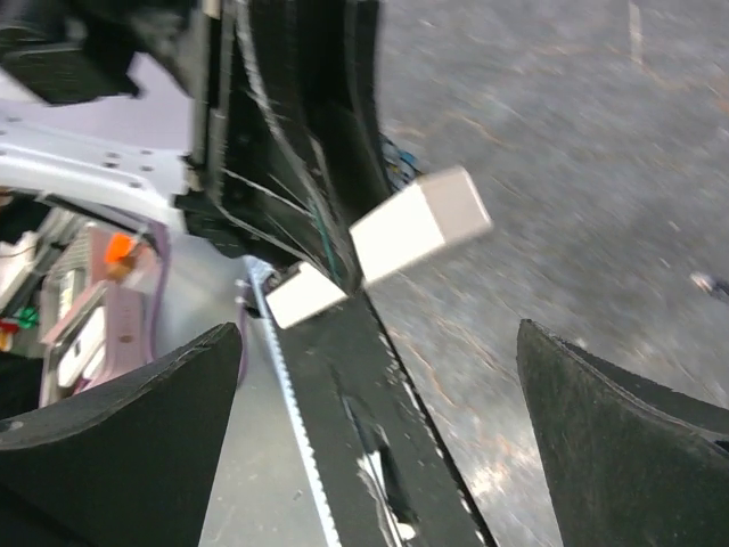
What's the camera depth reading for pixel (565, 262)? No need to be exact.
35 cm
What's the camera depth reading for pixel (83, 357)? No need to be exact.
74 cm
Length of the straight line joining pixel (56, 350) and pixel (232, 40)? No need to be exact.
80 cm
